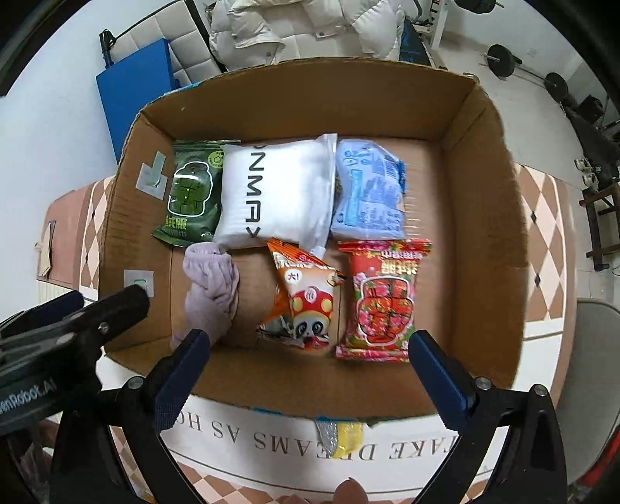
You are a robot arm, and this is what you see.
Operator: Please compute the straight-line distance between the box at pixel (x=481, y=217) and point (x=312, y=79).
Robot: About 18.5 cm
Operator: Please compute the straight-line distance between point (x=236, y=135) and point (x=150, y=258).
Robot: About 14.4 cm
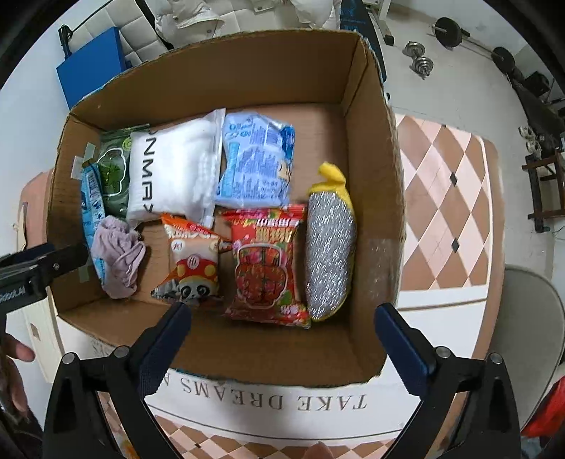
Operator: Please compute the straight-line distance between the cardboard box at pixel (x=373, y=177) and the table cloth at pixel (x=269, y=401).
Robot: About 25.3 cm
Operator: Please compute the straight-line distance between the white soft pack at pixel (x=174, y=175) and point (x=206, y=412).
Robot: About 29.5 cm
